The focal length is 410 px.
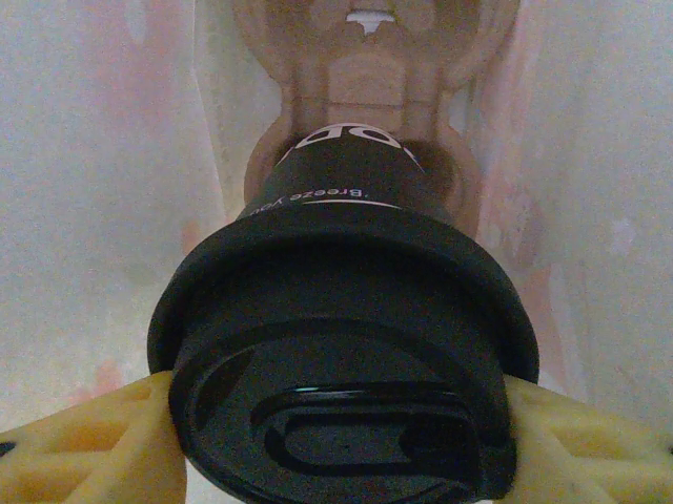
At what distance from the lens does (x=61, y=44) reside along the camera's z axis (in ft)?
0.65

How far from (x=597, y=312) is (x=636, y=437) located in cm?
22.3

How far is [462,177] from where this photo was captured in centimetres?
18.7

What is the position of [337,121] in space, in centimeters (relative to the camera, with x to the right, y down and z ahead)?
(0.1, -5.8, 18.2)

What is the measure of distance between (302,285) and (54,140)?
215 mm

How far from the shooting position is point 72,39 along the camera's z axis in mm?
196

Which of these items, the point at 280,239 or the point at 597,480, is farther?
the point at 280,239

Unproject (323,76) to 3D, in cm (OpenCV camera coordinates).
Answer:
(-0.5, -7.5, 17.6)

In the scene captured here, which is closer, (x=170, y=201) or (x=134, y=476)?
(x=134, y=476)

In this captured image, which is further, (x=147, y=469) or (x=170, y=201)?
(x=170, y=201)

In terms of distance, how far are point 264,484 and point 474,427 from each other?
48mm

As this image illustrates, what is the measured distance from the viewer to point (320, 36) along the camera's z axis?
0.558 feet

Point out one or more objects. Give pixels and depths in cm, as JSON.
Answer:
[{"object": "takeout coffee", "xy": [347, 348], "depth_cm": 7.2}, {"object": "brown moulded carrier", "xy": [368, 63], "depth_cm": 17.3}]

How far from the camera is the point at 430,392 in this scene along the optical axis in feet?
0.24

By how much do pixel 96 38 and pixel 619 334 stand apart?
34.4 centimetres

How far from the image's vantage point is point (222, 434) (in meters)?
0.08

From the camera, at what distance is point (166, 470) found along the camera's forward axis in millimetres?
77

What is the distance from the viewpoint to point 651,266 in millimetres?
243
